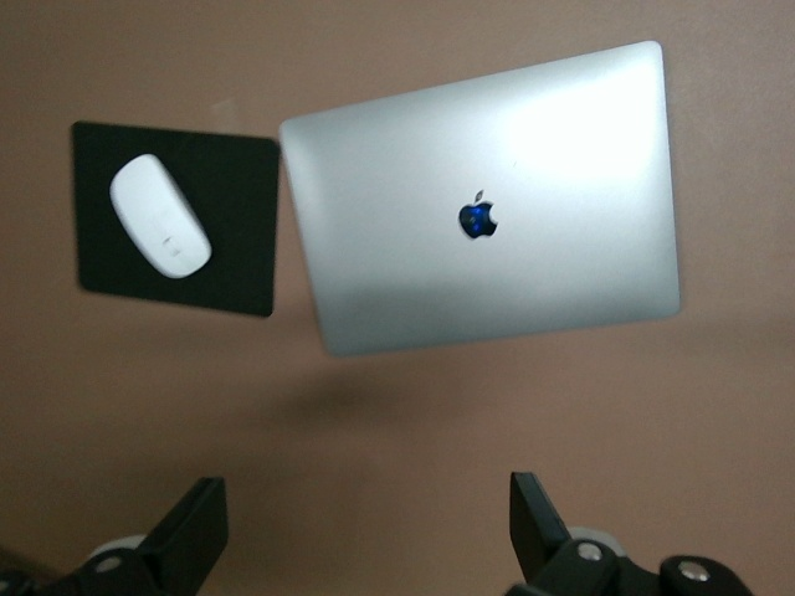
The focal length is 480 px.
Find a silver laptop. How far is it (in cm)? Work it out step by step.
Position in the image: (495, 205)
Edge pixels: (306, 252), (670, 175)
Apparent size = √((670 − 306)² + (252 − 175)²) = 372 px
Real size ≈ 29.8 cm
Depth = focal length × real size / apparent size = 480 × 29.8 / 372 = 38.5 cm
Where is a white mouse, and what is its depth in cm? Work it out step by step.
Position in the image: (153, 210)
Edge pixels: (124, 166), (194, 272)
Apparent size = √((194 − 124)² + (272 − 166)²) = 127 px
Real size ≈ 11.2 cm
Depth = focal length × real size / apparent size = 480 × 11.2 / 127 = 42.3 cm
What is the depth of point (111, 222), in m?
0.456
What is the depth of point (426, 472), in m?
0.458
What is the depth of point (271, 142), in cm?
41.6
